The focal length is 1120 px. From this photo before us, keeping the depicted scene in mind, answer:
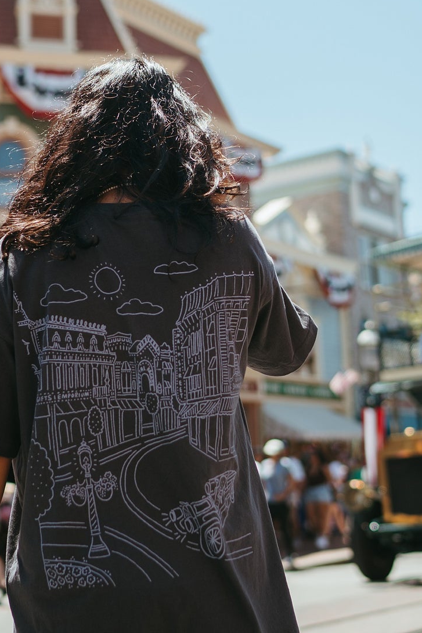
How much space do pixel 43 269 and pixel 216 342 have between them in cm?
34

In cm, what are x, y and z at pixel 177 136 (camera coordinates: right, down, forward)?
(-6, -34, 212)

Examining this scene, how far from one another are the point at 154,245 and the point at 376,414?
461 inches

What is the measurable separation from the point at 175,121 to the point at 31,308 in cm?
47

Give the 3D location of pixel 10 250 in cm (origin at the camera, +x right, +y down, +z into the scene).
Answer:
(-37, -12, 204)

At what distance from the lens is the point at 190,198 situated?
2052 millimetres

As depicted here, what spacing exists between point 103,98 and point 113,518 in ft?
2.61

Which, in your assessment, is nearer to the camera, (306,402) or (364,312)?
(306,402)

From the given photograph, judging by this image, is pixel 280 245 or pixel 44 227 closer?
pixel 44 227

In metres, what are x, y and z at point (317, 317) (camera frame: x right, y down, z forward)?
(3.18, 0.02, 33.83)

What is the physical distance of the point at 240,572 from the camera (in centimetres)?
197

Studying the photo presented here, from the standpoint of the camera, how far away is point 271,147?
27474mm

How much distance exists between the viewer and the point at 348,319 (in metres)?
35.1

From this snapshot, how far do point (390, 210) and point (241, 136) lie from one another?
15659mm

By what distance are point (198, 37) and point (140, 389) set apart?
2767 centimetres

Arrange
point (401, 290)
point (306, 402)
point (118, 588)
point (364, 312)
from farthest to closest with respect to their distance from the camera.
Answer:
point (364, 312) > point (306, 402) > point (401, 290) > point (118, 588)

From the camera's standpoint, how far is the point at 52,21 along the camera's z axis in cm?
2285

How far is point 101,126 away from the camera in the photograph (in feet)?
6.88

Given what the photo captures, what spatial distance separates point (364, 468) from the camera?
15049mm

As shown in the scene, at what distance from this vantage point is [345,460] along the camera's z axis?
2668 centimetres

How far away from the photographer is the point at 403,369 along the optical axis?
14234mm

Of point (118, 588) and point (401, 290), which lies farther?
point (401, 290)

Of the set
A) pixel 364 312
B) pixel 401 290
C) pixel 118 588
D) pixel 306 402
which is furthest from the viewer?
pixel 364 312
